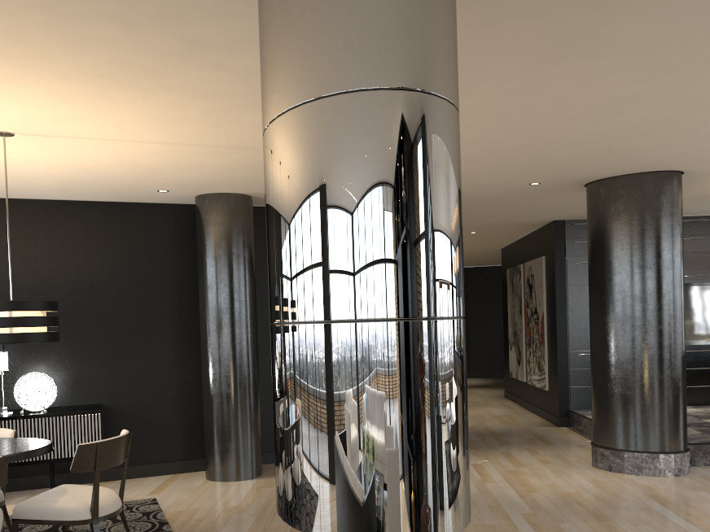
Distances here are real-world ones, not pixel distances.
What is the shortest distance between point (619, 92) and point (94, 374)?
5317 millimetres

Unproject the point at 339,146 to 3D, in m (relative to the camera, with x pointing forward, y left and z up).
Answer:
(1.91, 0.04, 0.31)

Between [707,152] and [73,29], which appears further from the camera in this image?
[707,152]

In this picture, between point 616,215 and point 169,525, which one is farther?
point 616,215

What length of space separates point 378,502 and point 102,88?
9.52 ft

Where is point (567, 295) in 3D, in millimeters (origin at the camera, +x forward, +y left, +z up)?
(9422, -2796, -393)

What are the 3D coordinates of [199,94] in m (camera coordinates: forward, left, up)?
(4.02, 0.84, 0.92)

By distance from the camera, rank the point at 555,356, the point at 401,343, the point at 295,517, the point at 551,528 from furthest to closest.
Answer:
the point at 555,356, the point at 551,528, the point at 295,517, the point at 401,343

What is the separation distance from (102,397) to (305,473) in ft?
18.3

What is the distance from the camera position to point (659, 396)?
6301 mm

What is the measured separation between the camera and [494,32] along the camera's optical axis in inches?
129

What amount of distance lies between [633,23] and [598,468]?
15.4ft

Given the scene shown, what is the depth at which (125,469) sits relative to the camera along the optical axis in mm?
4717

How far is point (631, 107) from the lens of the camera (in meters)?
4.47

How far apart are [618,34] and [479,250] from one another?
33.8ft

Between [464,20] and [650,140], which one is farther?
[650,140]

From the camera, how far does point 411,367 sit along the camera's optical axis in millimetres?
1846

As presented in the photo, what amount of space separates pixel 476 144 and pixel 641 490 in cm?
315

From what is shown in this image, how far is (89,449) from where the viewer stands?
14.1 ft

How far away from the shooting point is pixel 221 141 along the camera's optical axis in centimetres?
503

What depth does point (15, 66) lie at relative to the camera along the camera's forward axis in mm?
3532

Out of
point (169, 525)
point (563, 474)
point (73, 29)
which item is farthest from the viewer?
point (563, 474)

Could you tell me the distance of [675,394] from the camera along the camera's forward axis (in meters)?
6.29
